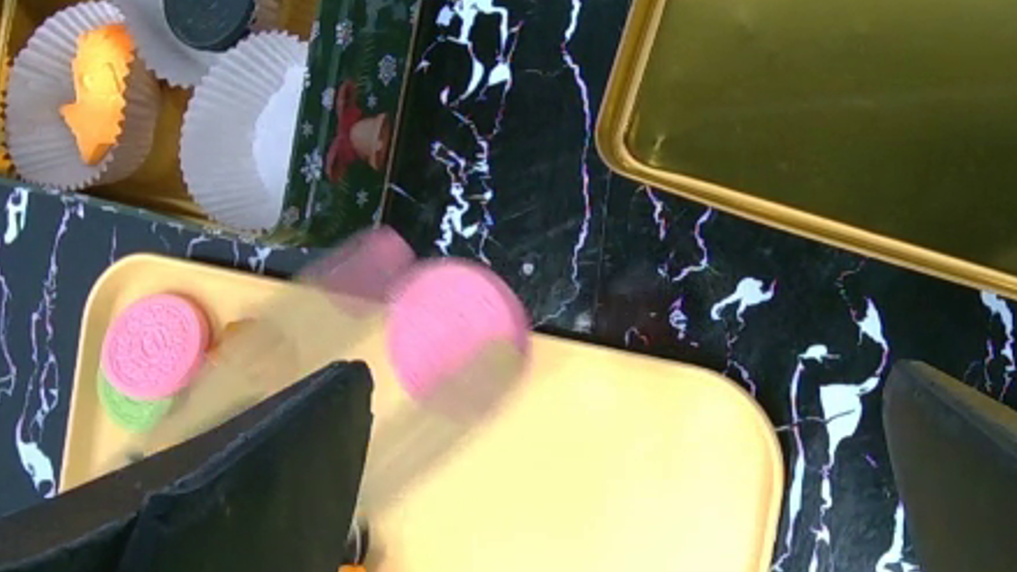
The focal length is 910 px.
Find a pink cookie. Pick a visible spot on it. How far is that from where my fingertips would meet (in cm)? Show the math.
Where the fingertips would meet: at (623, 385), depth ≈ 14.9 cm
Pink cookie: at (154, 348), depth ≈ 37.1 cm
Forward = object depth − fingertip depth = 37.1 − 14.9 = 22.2 cm
Right of the fingertips ≈ -19.6 cm
Down from the fingertips ≈ 1.4 cm
Total distance = √(forward² + right² + down²) = √(22.2² + (-19.6)² + 1.4²) = 29.6 cm
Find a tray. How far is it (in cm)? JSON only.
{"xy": [571, 570], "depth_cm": 32.2}
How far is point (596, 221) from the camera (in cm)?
32.5
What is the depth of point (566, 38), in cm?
33.1
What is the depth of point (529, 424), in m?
0.329
